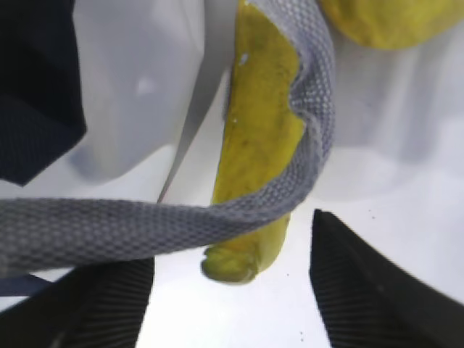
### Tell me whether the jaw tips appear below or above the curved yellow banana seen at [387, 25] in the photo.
below

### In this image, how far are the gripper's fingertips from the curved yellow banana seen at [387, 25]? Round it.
11cm

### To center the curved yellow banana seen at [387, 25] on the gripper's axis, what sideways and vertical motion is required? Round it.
right by 7cm; up by 6cm

